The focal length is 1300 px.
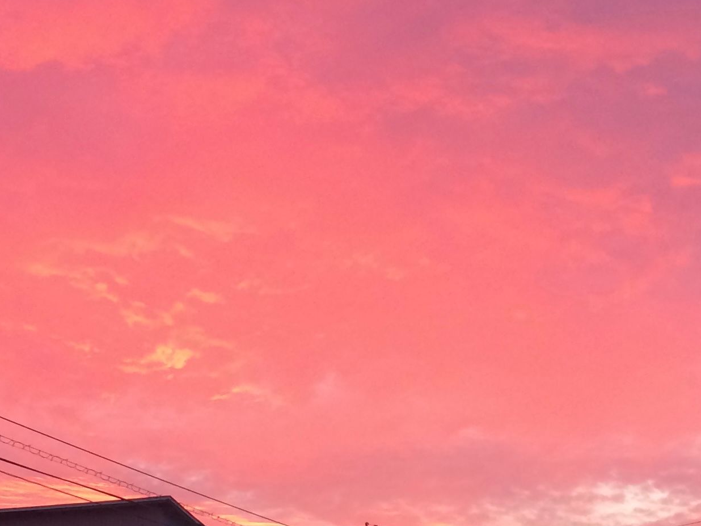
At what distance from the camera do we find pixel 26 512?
26956 mm

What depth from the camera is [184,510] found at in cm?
2693

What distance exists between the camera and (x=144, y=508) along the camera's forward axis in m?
26.3

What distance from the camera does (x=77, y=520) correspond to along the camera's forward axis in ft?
88.2
